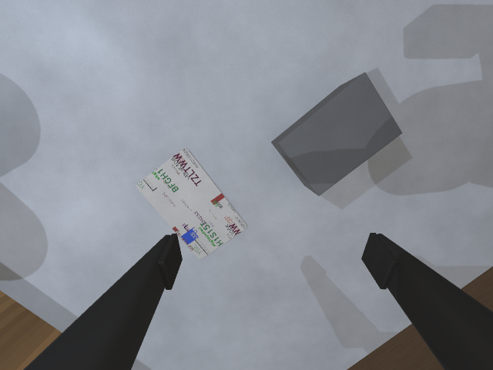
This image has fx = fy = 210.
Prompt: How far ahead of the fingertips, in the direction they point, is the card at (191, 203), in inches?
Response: 3.3 inches

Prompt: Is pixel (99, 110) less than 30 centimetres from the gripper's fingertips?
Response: Yep

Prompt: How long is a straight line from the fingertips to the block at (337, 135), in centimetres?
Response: 8.9 centimetres

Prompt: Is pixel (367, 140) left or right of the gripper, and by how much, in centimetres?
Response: Right 6.8 centimetres

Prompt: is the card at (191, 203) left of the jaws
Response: Yep

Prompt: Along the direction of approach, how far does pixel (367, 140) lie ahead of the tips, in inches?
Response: 2.7 inches

